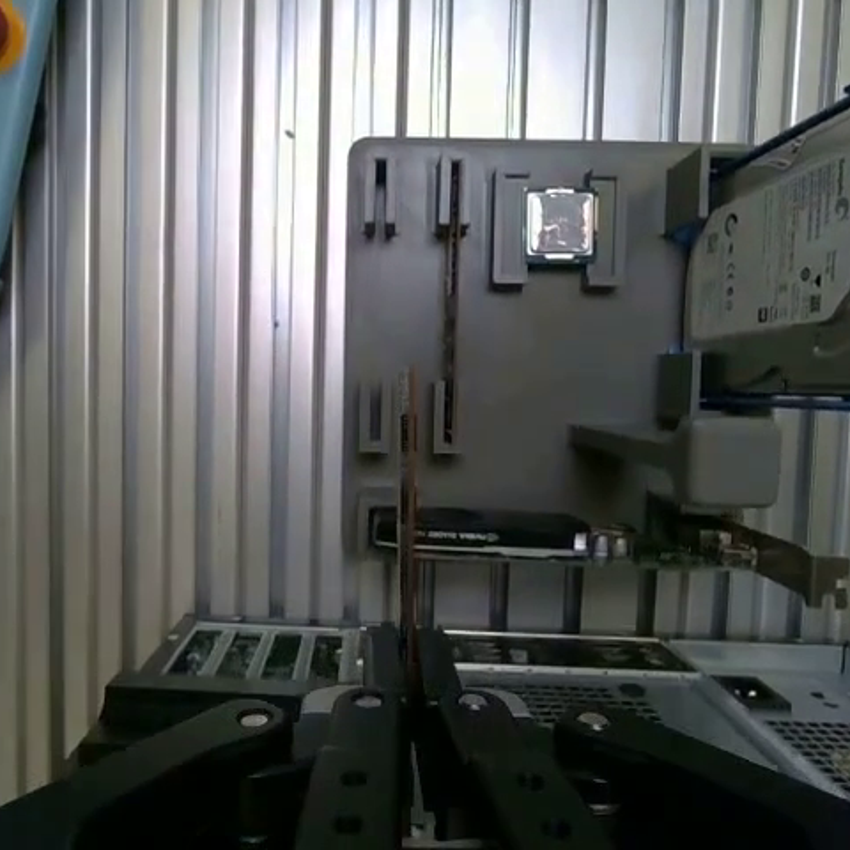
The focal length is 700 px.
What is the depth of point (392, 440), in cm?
35.0
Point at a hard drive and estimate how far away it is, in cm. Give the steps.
Location: (803, 273)
Endpoints: (802, 133), (802, 394)
Span in pixels = 394 - 133 = 261 px
Actual span ≈ 9.8 cm
Distance = focal length * actual span / span in pixels = 700 * 9.8 / 261 = 26.3 cm
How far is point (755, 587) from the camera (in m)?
0.37
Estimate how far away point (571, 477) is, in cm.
35.7
